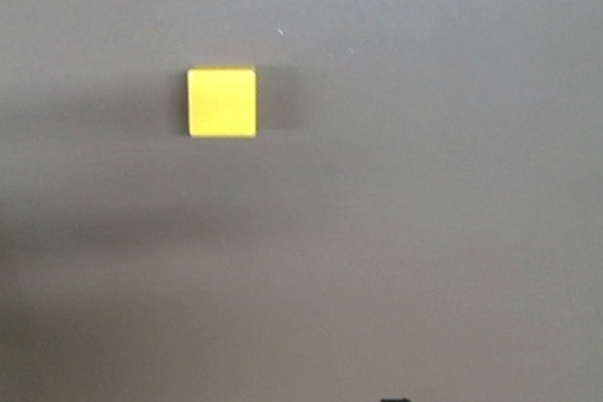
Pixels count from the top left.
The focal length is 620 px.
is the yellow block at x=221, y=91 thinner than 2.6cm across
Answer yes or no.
no
